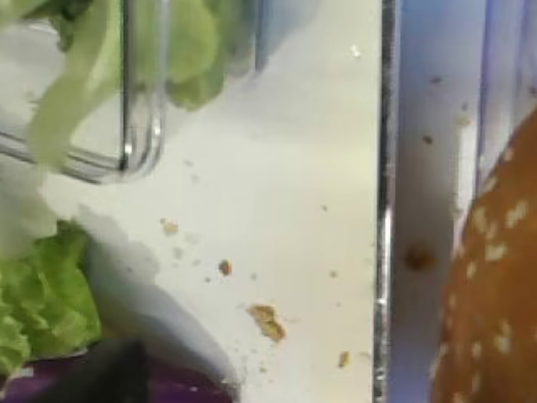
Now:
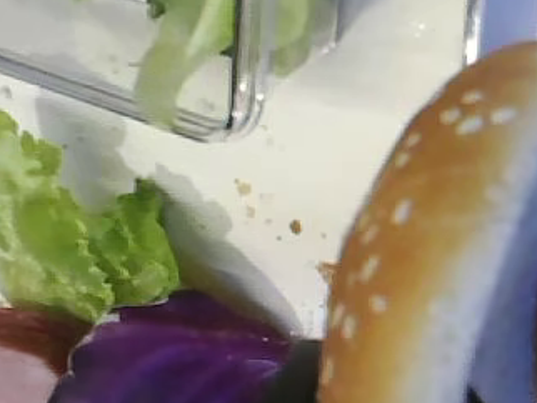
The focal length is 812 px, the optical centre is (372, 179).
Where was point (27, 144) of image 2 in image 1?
out of view
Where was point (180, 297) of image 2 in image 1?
[99, 347]
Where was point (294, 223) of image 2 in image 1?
[223, 264]
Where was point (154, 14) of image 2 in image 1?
[64, 47]
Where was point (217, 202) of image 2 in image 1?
[143, 243]
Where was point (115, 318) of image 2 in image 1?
[29, 373]
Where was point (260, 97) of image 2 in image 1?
[158, 133]
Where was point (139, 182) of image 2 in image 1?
[60, 224]
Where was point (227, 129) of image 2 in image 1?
[121, 169]
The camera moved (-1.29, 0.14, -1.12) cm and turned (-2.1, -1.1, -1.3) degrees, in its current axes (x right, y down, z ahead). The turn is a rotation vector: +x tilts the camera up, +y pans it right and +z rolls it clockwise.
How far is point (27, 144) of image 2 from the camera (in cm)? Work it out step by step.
Same point in image 1: out of view, so can't triangulate
Estimated depth ≈ 21.9 cm
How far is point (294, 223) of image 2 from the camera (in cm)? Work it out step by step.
Same point in image 1: (223, 264)
Lens distortion: small
With the camera's turn undone = (223, 264) rotated by (2.1, 1.1, 1.3) degrees = (238, 231)
Shift in x = 238 − 294 = -56 px
Pixels from centre = 238 − 372 = -134 px
Depth = (focal length × move right − pixels from centre × move ahead) / shift = (812 × (-1.29) − (-134) × (-1.12)) / (-56) = (-1047.48 − 150.08) / (-56) = -1197.56 / (-56) = 21.4 cm
